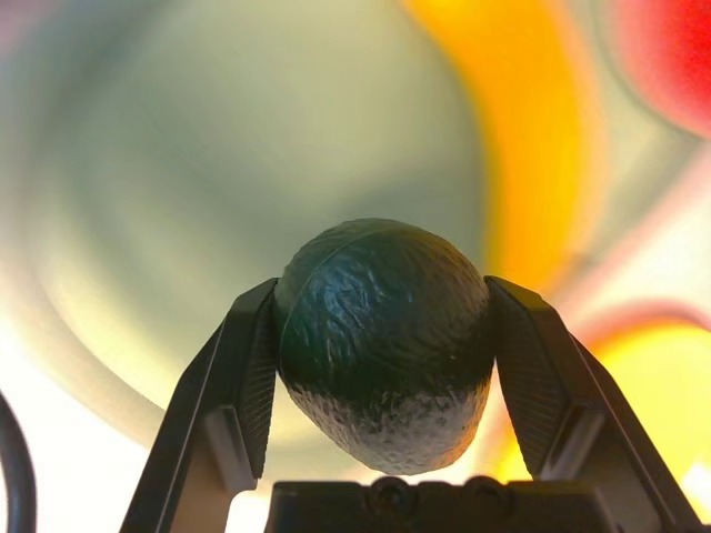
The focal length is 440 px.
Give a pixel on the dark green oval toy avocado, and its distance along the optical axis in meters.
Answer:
[384,339], 0.094 meters

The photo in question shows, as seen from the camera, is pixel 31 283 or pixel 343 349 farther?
pixel 31 283

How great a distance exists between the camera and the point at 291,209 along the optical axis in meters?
0.17

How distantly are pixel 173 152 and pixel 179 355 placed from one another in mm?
80

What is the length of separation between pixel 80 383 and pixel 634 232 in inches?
10.48

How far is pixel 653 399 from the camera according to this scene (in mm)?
247

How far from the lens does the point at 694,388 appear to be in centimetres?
25.3

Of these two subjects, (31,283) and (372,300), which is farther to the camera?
(31,283)

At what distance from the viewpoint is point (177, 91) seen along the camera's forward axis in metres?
0.15

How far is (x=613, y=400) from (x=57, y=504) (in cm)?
21.0

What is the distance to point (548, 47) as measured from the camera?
7.19 inches

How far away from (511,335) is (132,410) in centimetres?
15.2

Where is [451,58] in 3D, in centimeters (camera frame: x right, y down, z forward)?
(4.1, -8.3, 17.3)

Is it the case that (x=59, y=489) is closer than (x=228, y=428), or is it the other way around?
(x=228, y=428)

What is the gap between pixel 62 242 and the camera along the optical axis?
15.4 centimetres

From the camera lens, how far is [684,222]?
0.23 m

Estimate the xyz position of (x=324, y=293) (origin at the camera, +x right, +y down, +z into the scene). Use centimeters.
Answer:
(-0.5, 0.6, 9.8)

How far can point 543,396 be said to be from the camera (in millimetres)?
90
